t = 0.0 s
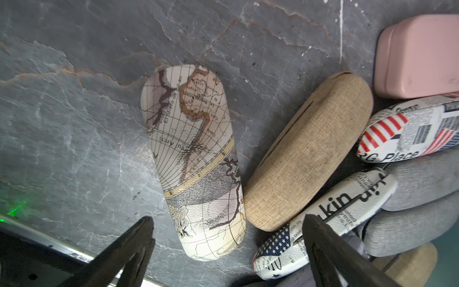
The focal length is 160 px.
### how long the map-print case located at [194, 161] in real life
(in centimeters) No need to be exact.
15

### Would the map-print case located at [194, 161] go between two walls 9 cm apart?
yes

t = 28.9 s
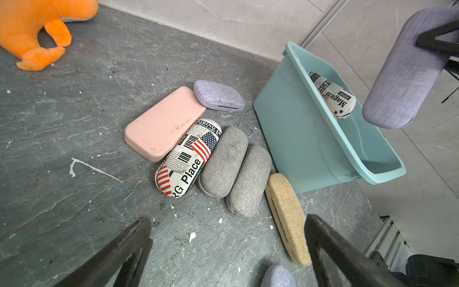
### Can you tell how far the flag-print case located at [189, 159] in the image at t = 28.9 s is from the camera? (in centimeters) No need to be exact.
26

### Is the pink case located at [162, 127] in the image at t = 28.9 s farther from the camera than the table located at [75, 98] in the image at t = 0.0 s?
yes

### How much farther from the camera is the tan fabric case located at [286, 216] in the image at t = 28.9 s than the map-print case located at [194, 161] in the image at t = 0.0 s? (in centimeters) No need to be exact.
18

